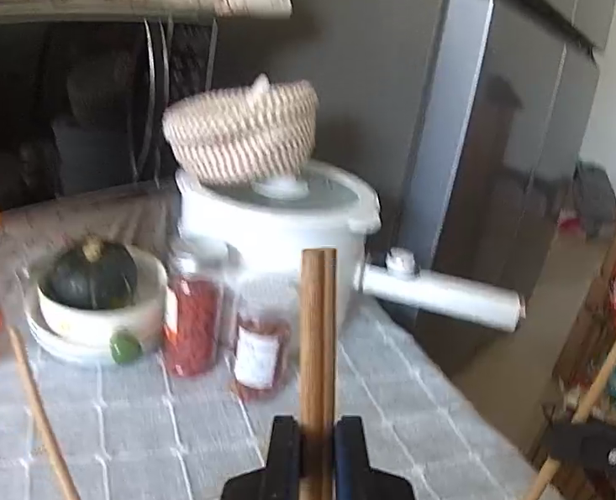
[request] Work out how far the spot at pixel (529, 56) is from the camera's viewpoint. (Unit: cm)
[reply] Around 74.8 cm
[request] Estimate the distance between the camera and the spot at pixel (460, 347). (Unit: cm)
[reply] Around 103.5 cm
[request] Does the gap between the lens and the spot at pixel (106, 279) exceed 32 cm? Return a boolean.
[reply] True
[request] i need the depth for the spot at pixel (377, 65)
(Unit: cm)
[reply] Around 72.3 cm
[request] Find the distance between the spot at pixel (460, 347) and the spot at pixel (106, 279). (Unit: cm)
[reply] Around 76.2 cm
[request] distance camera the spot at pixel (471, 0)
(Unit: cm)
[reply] Around 60.5 cm
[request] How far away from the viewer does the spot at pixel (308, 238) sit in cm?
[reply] Around 52.2 cm
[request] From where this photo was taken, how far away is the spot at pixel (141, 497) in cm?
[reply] Around 37.8 cm
